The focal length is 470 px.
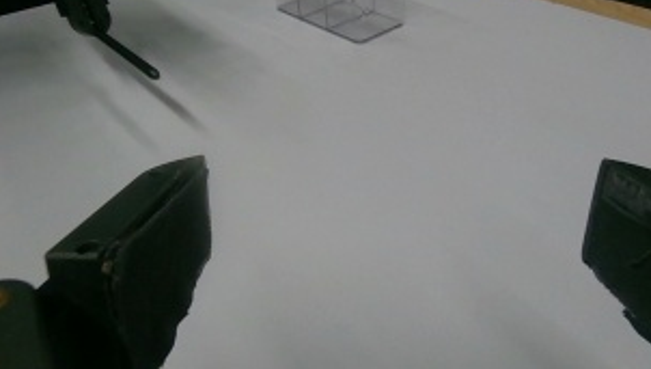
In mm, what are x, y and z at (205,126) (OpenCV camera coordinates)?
(-83, -41, 328)

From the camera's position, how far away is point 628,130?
0.922ft

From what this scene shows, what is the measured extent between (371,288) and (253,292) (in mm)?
55

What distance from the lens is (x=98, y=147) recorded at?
0.321 metres

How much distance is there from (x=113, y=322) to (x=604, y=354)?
188mm

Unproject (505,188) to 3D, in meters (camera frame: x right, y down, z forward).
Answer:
(0.100, 0.002, 0.255)

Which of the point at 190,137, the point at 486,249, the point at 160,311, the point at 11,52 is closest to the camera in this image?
the point at 160,311

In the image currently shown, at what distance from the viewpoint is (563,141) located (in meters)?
0.280

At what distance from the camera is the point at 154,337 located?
0.245ft

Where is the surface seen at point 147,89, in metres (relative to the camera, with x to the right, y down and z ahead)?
(-0.139, -0.075, 0.372)

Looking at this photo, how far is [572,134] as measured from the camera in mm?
284

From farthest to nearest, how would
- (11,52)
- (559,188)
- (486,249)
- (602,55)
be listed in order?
(11,52) → (602,55) → (559,188) → (486,249)

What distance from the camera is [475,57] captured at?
0.366 meters

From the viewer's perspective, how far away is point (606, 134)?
28.1 centimetres

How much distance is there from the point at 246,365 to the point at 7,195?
0.656 ft

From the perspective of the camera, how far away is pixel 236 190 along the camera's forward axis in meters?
0.276

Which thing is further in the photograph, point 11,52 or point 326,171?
point 11,52

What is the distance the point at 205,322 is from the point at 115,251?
159mm

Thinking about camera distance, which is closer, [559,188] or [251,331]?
[251,331]

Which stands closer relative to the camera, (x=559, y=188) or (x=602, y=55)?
(x=559, y=188)

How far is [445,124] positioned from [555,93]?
8.8 cm

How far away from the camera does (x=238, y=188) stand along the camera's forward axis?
27.7 centimetres

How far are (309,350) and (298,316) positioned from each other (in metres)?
0.017
